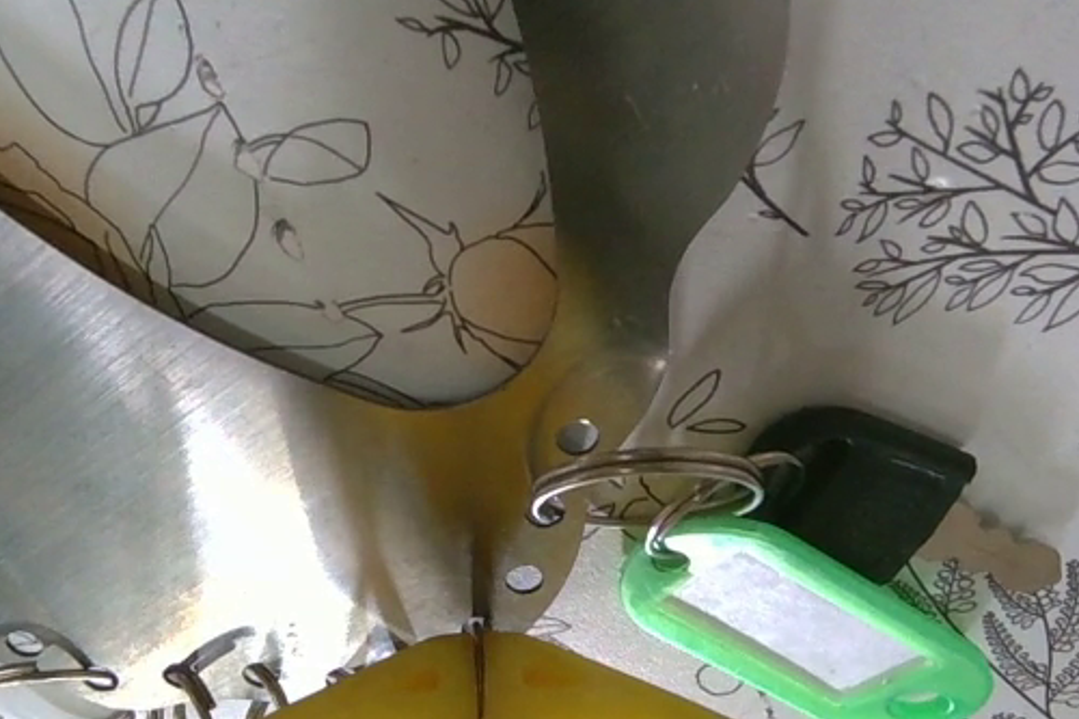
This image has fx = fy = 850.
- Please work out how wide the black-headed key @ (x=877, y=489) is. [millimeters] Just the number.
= 21
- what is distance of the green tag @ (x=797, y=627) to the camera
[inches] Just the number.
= 3.7
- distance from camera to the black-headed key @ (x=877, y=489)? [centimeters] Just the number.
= 8.7
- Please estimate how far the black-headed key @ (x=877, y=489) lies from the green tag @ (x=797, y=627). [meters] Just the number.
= 0.019
